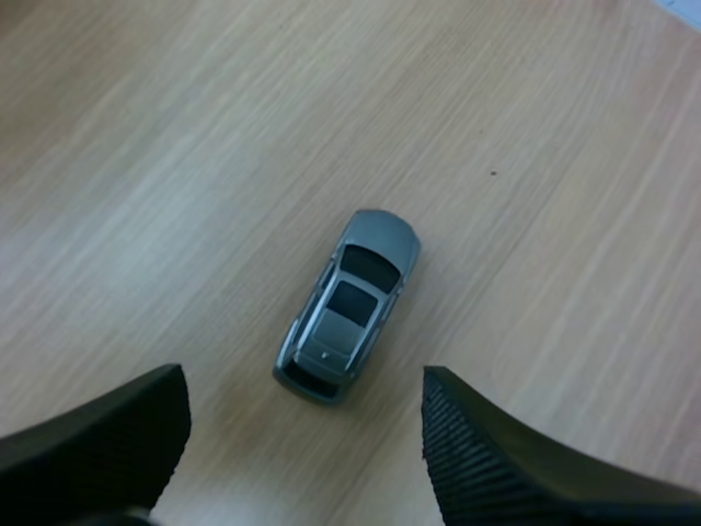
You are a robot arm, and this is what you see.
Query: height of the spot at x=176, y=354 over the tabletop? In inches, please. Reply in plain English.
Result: Relative to the tabletop, the height of the spot at x=176, y=354 is 0.0 inches.
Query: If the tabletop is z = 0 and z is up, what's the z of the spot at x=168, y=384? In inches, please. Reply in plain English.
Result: Measured up from the tabletop, the spot at x=168, y=384 is at 1.5 inches.
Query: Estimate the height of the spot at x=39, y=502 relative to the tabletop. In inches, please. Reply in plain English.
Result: Relative to the tabletop, the height of the spot at x=39, y=502 is 3.0 inches.
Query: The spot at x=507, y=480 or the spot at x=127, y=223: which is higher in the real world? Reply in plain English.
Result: Of the spot at x=507, y=480 and the spot at x=127, y=223, the spot at x=507, y=480 is higher.
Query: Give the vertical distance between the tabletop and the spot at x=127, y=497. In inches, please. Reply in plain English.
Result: Measured up from the tabletop, the spot at x=127, y=497 is at 2.1 inches.
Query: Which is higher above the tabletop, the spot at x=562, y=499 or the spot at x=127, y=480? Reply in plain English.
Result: Of the spot at x=562, y=499 and the spot at x=127, y=480, the spot at x=562, y=499 is higher.
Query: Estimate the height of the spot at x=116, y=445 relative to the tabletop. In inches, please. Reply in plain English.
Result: The spot at x=116, y=445 is 2.3 inches above the tabletop.
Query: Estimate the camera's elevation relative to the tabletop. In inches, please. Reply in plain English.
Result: The lens's height over the tabletop is 5.9 inches.
